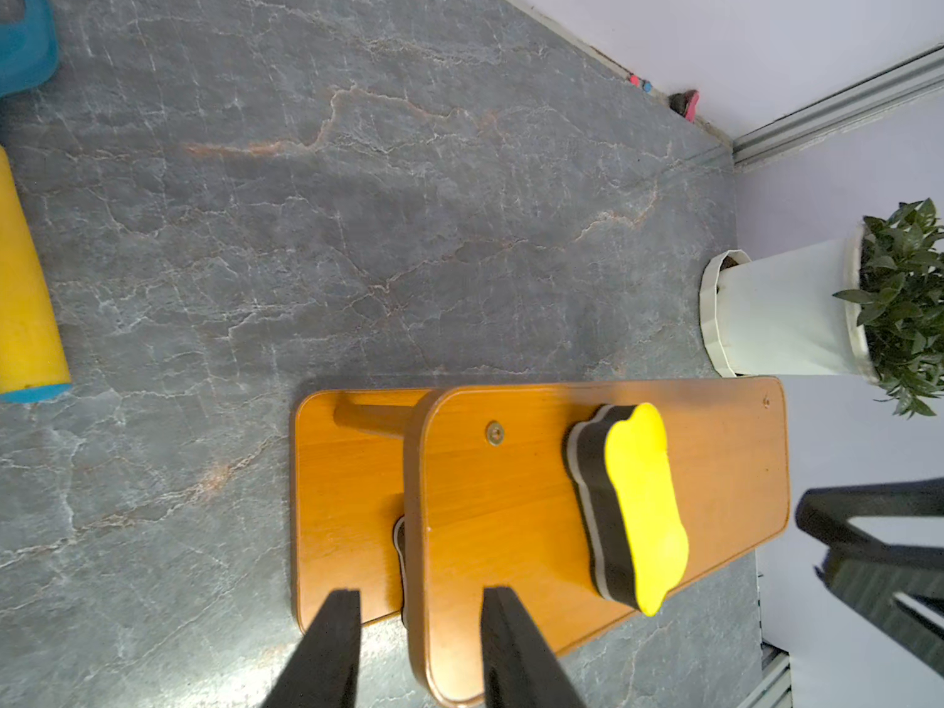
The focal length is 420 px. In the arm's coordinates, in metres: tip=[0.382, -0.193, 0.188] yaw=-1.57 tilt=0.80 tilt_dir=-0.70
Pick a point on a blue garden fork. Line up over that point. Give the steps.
Blue garden fork: pixel (4, 261)
Spot straight below the gripper: (246, 500)
Offset right in the image ≈ -0.102 m
Offset up in the image ≈ 0.101 m
Image right, in the arm's axes = (cos(yaw), sin(yaw)) = (cos(-1.57), sin(-1.57)) = (0.001, -1.000)
Image up, in the arm's axes = (-sin(yaw), cos(yaw)) = (1.000, 0.001)
Move = offset right · image right + offset up · image up = -0.102 · (0.001, -1.000) + 0.101 · (1.000, 0.001) = (0.101, 0.102) m
Target = tip + move = (0.382, -0.193) + (0.101, 0.102) = (0.483, -0.091) m
Length of the move = √(0.101² + 0.102²) = 0.144 m
Lined up before the move (within 0.02 m)? 0.144 ≥ 0.02, so no
